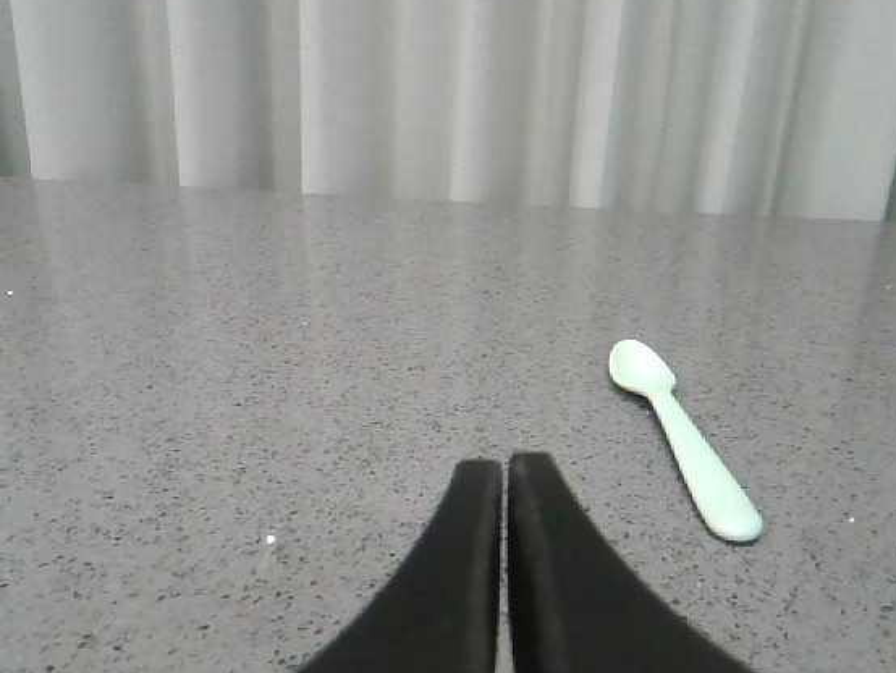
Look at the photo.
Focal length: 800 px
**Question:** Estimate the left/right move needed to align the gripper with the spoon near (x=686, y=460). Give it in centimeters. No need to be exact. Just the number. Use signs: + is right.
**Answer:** 8

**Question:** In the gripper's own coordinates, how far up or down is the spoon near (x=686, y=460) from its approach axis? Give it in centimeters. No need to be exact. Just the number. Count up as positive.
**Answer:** -11

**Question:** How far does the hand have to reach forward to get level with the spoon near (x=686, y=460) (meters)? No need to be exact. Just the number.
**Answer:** 0.19

